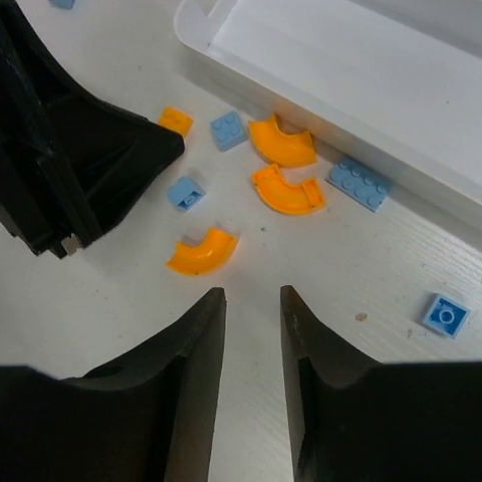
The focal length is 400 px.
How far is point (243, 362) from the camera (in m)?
0.217
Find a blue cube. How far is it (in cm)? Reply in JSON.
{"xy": [446, 316], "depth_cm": 18.5}
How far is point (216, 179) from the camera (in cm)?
23.1
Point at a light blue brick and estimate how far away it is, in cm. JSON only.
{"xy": [349, 176], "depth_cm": 20.9}
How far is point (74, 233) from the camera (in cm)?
16.8
